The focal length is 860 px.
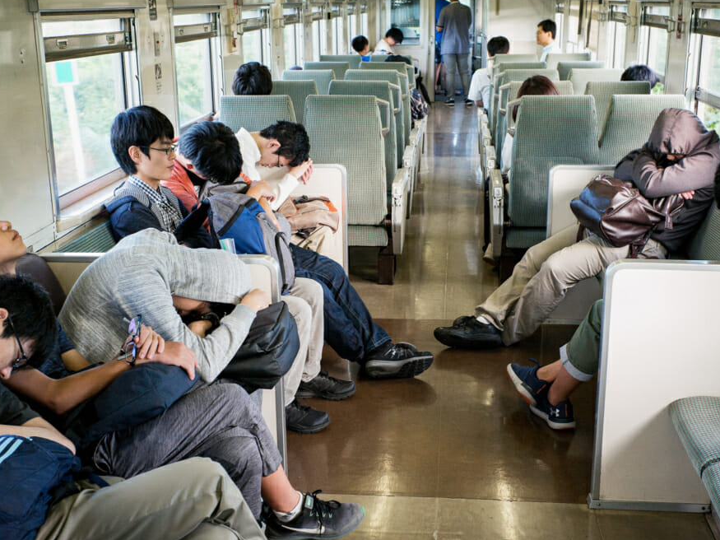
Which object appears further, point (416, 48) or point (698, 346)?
point (416, 48)

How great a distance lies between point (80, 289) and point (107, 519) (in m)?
0.70

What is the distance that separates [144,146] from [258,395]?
103 cm

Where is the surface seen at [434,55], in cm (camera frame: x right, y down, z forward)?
(124, -359, 1455)

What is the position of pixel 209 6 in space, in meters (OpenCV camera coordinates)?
(-1.09, -1.91, 6.32)

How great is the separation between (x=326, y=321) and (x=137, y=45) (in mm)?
2192

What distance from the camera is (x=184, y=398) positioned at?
224cm

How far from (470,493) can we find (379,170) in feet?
8.24

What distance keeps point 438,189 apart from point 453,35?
690cm

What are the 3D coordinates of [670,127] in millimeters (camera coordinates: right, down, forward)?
(1336, -614, 3724)

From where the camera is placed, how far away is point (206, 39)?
6.48 meters

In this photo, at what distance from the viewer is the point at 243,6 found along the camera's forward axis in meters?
7.29

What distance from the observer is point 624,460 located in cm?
269

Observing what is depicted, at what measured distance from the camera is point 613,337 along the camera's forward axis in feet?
8.50

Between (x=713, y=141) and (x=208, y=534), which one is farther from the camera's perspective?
(x=713, y=141)

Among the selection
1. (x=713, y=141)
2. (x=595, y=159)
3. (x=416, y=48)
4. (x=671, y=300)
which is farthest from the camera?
(x=416, y=48)

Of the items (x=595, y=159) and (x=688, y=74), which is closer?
(x=595, y=159)

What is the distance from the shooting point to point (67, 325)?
2.30m

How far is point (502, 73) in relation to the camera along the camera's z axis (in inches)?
277

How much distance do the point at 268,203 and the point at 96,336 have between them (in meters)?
1.40

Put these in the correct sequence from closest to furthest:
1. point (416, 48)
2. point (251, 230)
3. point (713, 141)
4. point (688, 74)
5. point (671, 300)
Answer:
point (671, 300), point (251, 230), point (713, 141), point (688, 74), point (416, 48)

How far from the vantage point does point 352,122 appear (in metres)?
4.98

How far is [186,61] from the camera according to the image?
20.6 feet
